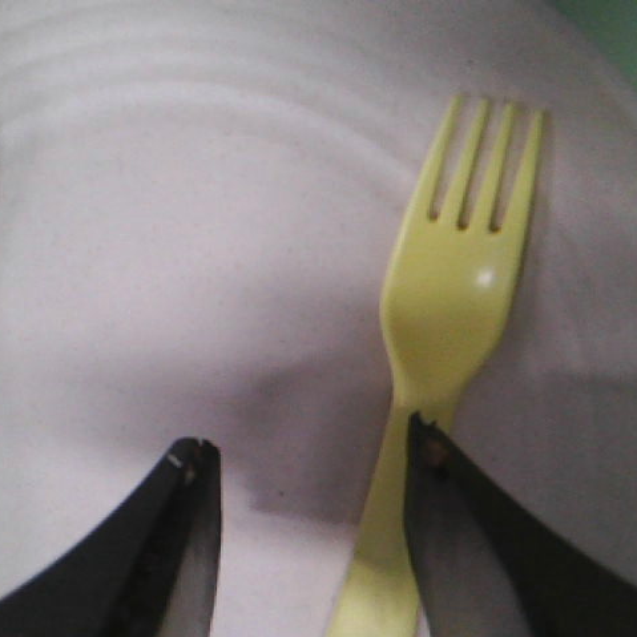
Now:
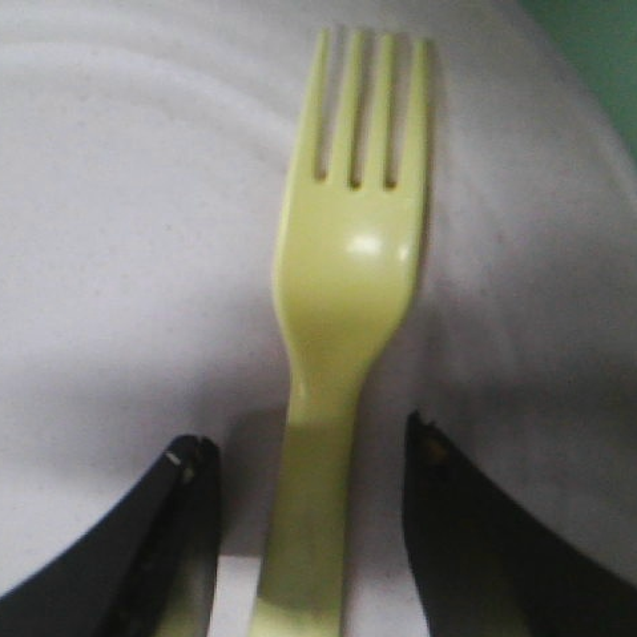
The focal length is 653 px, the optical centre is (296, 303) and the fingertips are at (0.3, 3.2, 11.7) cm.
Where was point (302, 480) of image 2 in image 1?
[395, 475]
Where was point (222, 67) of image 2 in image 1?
[353, 117]
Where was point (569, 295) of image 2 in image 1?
out of view
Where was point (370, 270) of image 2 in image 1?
[471, 298]
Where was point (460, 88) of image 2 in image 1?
[567, 153]
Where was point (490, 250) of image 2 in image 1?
[577, 289]
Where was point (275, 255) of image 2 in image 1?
[386, 280]
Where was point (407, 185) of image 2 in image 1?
[509, 230]
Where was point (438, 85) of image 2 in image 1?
[547, 150]
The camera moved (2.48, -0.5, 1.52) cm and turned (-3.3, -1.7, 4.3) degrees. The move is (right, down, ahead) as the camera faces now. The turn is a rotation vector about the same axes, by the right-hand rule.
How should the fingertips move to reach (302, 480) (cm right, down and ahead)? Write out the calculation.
Match in image 1: (395, 475)
Lens distortion: small
Without the rotation = (395, 475) rotated by (3.3, 1.7, -4.3) degrees = (425, 428)
Shift in x = 425 - 302 = 123 px
Pixels from centre = 425 - 296 = 129 px
Depth = (focal length * move right - pixels from centre * move ahead) / shift = (653 * 2.48 - 129 * 1.52) / 123 = (1619.44 - 196.08) / 123 = 1423.36 / 123 = 11.6 cm
Right of the camera = (x - centre x) * depth / focal length = (302 - 296) * 11.6 / 653 = 0.1 cm
Down from the camera = (y - centre y) * depth / focal length = (480 - 303) * 11.6 / 653 = 3.1 cm
From the fingertips = (right, down, depth) - fingertips = (0.1, 3.1, 11.6) - (0.3, 3.2, 11.7) = (-0.2, -0.1, -0.1) cm
Would closing now pinch that exact spot? yes
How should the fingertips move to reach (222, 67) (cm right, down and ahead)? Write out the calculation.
Match in image 1: (353, 117)
Lens distortion: small
Without the rotation = (353, 117) rotated by (3.3, 1.7, -4.3) degrees = (358, 70)
Shift in x = 358 - 222 = 136 px
Pixels from centre = 358 - 296 = 62 px
Depth = (focal length * move right - pixels from centre * move ahead) / shift = (653 * 2.48 - 62 * 1.52) / 136 = (1619.44 - 94.24) / 136 = 1525.2 / 136 = 11.2 cm
Right of the camera = (x - centre x) * depth / focal length = (222 - 296) * 11.2 / 653 = -1.3 cm
Down from the camera = (y - centre y) * depth / focal length = (67 - 303) * 11.2 / 653 = -4.0 cm
From the fingertips = (right, down, depth) - fingertips = (-1.3, -4.0, 11.2) - (0.3, 3.2, 11.7) = (-1.6, -7.2, -0.5) cm
Would closing now pinch that exact spot? no
